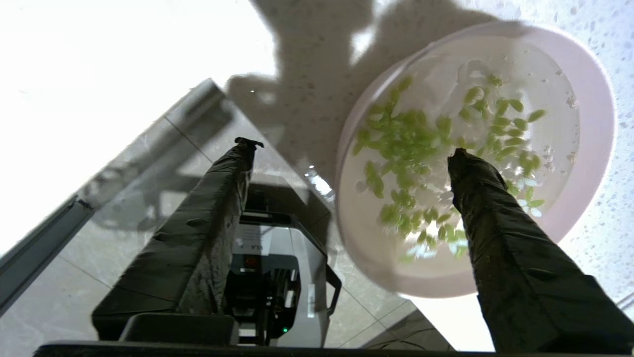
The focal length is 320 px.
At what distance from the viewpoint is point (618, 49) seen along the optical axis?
0.184 m

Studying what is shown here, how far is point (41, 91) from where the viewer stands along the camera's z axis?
0.130m

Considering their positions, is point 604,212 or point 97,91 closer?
point 97,91

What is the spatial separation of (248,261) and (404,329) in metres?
0.983

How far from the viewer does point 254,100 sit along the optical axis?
0.490ft

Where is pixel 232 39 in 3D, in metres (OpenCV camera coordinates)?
(-0.037, -0.061, 0.136)

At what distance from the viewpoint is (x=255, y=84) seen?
146mm

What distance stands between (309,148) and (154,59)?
0.079m

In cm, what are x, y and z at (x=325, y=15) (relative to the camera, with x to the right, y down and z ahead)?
(0.3, -7.4, 14.1)

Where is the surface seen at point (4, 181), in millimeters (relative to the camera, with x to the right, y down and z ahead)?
(-136, -1, 139)

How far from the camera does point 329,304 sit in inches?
42.04

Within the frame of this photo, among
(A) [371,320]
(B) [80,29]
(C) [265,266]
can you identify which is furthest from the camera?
(A) [371,320]

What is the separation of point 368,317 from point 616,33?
4.767ft

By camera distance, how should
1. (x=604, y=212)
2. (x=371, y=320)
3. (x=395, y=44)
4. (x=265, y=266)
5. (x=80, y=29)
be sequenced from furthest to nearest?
(x=371, y=320) > (x=265, y=266) > (x=604, y=212) > (x=395, y=44) > (x=80, y=29)

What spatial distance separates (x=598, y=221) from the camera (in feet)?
0.803

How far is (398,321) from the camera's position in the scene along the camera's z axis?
1503 millimetres

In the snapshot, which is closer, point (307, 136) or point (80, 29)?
point (80, 29)

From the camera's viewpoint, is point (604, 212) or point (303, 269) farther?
point (303, 269)

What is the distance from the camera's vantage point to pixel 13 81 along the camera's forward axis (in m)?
0.124

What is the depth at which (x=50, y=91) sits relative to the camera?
0.429 feet

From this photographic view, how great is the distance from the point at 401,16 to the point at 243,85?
8.0 cm

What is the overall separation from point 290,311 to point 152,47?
3.314 ft

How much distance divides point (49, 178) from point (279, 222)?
2.371 ft
